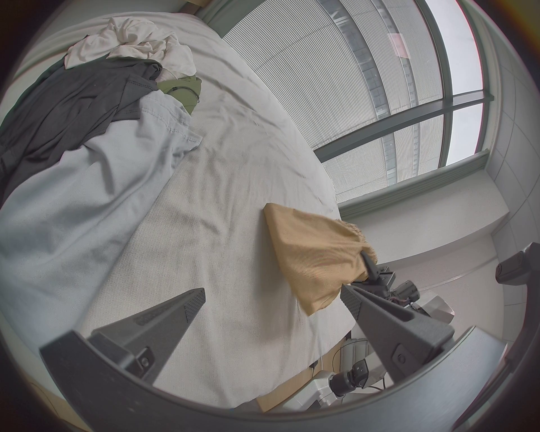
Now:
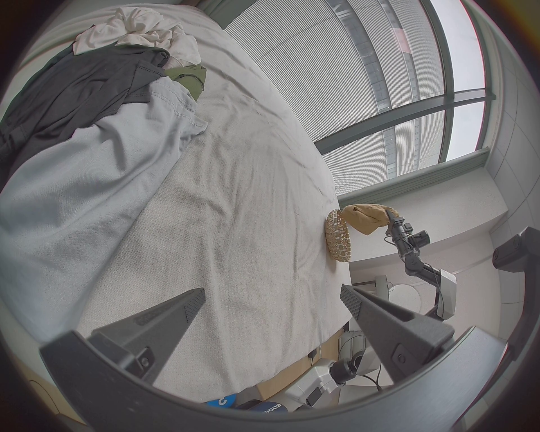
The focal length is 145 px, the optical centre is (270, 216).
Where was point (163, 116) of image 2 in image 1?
[154, 133]
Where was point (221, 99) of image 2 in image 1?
[217, 111]
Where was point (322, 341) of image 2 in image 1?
[322, 353]
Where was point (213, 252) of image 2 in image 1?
[207, 273]
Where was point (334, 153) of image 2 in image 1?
[334, 160]
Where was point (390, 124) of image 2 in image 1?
[389, 130]
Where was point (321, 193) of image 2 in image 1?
[321, 202]
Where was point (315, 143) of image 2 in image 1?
[315, 150]
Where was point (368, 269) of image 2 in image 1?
hidden
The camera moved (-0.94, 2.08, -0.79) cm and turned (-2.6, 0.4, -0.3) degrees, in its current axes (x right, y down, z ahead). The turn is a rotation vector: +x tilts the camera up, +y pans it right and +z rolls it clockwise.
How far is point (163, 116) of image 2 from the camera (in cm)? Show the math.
Match in image 1: (154, 133)
Lens distortion: too large to triangulate
Depth: about 15.7 cm
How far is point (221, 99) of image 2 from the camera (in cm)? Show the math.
Match in image 1: (217, 111)
Lens distortion: too large to triangulate
Depth: about 31.1 cm
